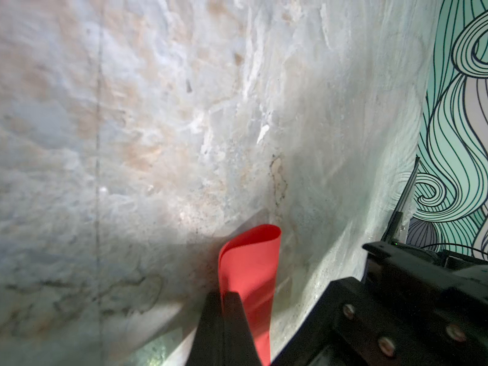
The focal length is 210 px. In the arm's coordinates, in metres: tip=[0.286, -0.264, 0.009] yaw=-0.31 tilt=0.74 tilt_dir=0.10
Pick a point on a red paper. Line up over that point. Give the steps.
Red paper: pixel (249, 259)
Where the gripper would land: (214, 295)
Offset right in the picture ≈ 0.021 m
Offset up in the picture ≈ 0.012 m
Picture right, in the arm's axes = (cos(yaw), sin(yaw)) = (cos(-0.31), sin(-0.31)) = (0.952, -0.305)
Picture up, in the arm's axes = (-sin(yaw), cos(yaw)) = (0.305, 0.952)
Move = offset right · picture right + offset up · picture up = 0.021 · (0.952, -0.305) + 0.012 · (0.305, 0.952) = (0.024, 0.005) m
New position = tip + move = (0.286, -0.264) + (0.024, 0.005) = (0.310, -0.259) m
Distance to move = √(0.024² + 0.005²) = 0.025 m
Lined up before moving (within 0.02 m)? 0.025 ≥ 0.02, so no
